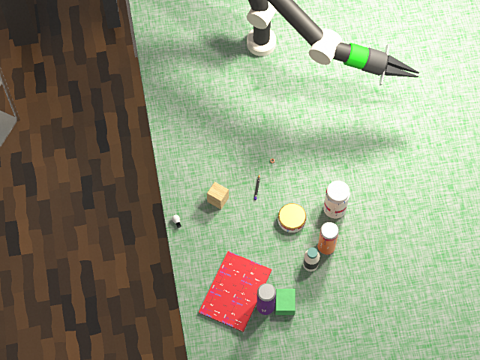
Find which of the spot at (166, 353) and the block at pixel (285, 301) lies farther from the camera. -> The spot at (166, 353).
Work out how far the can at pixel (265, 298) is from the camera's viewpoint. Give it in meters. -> 3.15 metres.
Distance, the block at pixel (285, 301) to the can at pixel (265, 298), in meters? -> 0.11 metres.
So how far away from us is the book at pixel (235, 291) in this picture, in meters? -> 3.29 metres.
